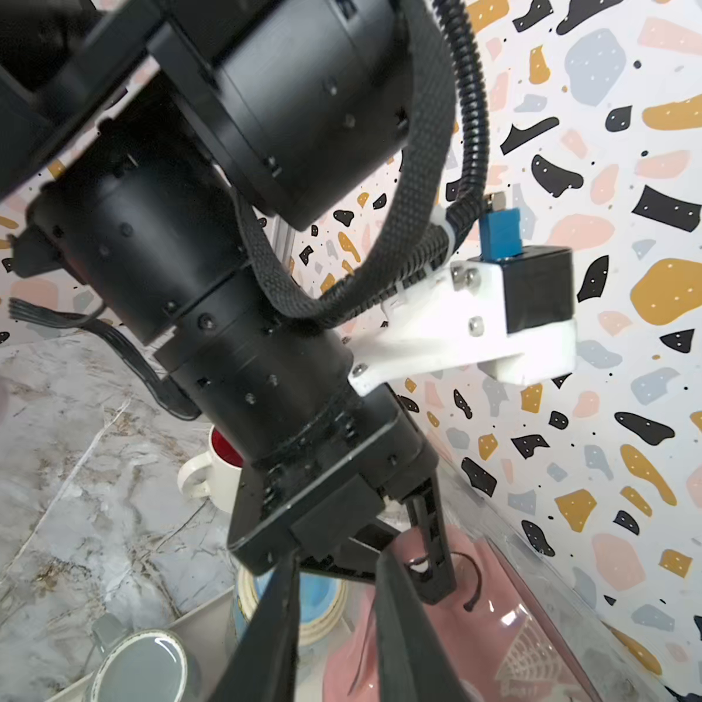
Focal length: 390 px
forward gap from the gripper tips along the approach axis to the mug at column 216, row 466:
24.6 cm
fingertip-to-mug at column 216, row 466 lateral offset:
left: 12.8 cm
